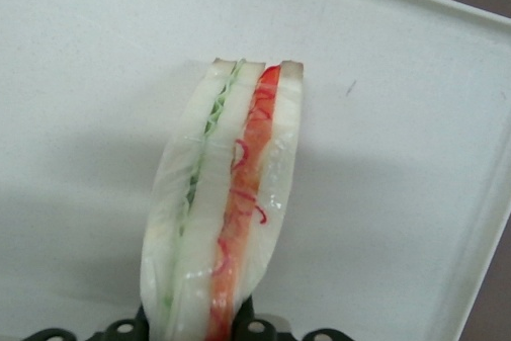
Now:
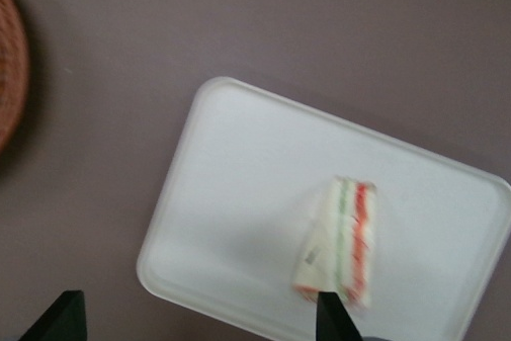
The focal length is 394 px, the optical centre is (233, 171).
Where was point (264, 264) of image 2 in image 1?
[97, 257]
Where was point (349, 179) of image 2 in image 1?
[242, 60]
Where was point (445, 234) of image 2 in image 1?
[431, 148]
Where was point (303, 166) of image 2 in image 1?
[136, 46]
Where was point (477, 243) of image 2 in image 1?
[485, 157]
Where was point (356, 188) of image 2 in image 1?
[255, 80]
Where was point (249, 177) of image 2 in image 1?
[25, 85]
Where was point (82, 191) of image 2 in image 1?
out of view
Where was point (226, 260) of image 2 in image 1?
[18, 262]
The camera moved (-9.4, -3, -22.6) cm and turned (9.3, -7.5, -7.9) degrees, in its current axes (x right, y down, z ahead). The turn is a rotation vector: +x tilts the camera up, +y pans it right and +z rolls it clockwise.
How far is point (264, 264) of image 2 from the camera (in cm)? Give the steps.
In image 1: (97, 257)
Lens distortion: small
With the camera's turn undone = (97, 257) rotated by (-9.3, 7.5, 7.9) degrees = (133, 306)
Disparity in x = 133 − 264 = -131 px
Pixels from centre = 133 − 233 = -100 px
Depth = (focal length × move right − pixels from centre × move ahead) / disparity = (394 × (-9.4) − (-100) × (-22.6)) / (-131) = (-3703.6 − 2260) / (-131) = -5963.6 / (-131) = 45.5 cm
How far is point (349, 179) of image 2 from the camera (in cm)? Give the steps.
In image 1: (242, 60)
Lens distortion: small
With the camera's turn undone = (242, 60) rotated by (-9.3, 7.5, 7.9) degrees = (304, 131)
Disparity in y = 131 − 179 = -48 px
Pixels from centre = 131 − 171 = -40 px
Depth = (focal length × move down − pixels from centre × move ahead) / disparity = (394 × (-3) − (-40) × (-22.6)) / (-48) = (-1182 − 904) / (-48) = -2086 / (-48) = 43.5 cm
